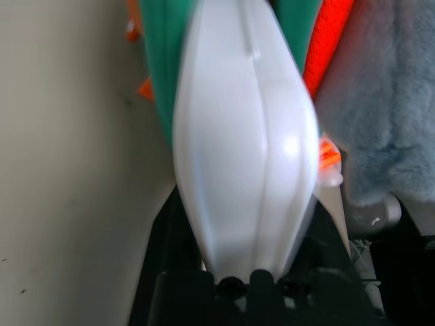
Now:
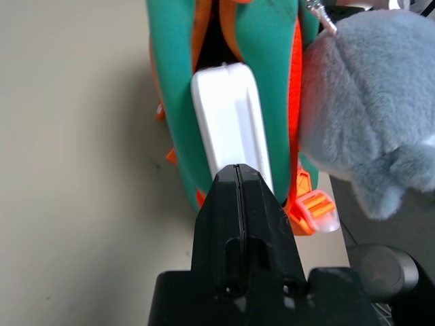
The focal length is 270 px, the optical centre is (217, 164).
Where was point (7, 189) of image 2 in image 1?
out of view
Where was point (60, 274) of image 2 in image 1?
[18, 232]
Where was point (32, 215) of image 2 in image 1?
out of view
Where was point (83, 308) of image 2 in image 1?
[51, 267]
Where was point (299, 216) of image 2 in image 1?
hidden
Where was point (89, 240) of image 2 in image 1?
[50, 191]
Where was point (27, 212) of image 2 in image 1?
out of view
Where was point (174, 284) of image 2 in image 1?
on the gripper
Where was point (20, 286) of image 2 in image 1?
out of view
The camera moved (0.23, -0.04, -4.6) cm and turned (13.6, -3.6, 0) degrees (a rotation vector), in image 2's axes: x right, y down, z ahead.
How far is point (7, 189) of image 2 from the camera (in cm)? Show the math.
Same point in image 1: out of view, so can't triangulate
Depth ≈ 26.8 cm
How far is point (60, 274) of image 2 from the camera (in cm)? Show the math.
Same point in image 1: (18, 232)
Lens distortion: small
Corrected for the turn = (18, 232) rotated by (-13.6, 3.6, 0) degrees = (26, 301)
Disparity in x = 26 − 60 = -34 px
Pixels from centre = 26 − 217 = -191 px
Depth = (focal length × move right − pixels from centre × move ahead) ÷ disparity = (270 × 0.23 − (-191) × (-4.6)) ÷ (-34) = (62.1 − 878.6) ÷ (-34) = -816.5 ÷ (-34) = 24.0 cm
